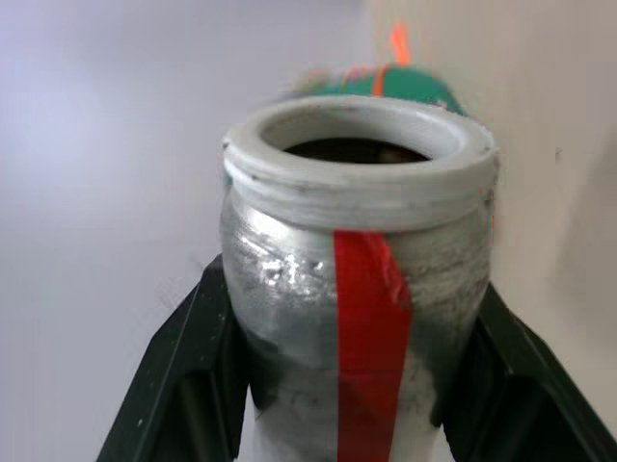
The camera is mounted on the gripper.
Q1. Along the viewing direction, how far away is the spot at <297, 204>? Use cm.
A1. 5.2 cm

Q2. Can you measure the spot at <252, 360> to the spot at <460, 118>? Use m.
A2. 0.055 m

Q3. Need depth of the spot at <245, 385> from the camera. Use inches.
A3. 2.8 in

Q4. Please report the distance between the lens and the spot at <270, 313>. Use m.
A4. 0.059 m

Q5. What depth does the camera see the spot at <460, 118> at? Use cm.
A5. 6.4 cm

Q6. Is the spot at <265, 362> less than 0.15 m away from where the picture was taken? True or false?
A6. true

